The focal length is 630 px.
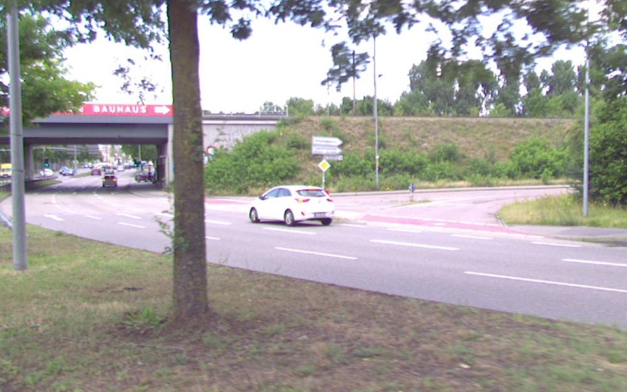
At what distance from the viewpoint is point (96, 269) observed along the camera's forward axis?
11221mm

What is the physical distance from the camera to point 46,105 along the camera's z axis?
13.6 meters

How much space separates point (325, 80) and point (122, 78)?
17.1 ft

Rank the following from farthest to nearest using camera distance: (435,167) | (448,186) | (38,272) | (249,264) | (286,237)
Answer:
(435,167) > (448,186) > (286,237) > (249,264) > (38,272)

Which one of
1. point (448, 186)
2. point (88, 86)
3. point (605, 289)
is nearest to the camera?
point (605, 289)

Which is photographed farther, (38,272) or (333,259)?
(333,259)

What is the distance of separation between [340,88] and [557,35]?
300 cm

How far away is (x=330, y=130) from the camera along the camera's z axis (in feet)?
189

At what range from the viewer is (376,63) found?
3.78m

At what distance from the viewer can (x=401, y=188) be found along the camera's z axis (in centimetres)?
4863

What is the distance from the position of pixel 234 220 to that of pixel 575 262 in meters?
19.4

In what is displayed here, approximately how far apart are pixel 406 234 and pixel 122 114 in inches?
1665

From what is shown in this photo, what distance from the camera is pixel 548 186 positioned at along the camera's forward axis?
51.2 m

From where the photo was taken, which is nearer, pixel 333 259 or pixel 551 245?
pixel 333 259

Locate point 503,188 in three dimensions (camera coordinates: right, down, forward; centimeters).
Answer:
(1574, -60, 5034)

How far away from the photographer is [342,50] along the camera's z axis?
3.97 metres

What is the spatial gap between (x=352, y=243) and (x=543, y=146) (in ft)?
150

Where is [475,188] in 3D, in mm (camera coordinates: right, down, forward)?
(13263, -600, 49881)

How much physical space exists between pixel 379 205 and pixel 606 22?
123ft

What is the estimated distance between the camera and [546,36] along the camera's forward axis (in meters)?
5.55

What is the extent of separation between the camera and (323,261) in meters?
13.6

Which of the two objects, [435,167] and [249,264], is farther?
[435,167]

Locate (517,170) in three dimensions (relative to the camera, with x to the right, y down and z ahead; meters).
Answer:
(18.23, -2.17, 54.34)
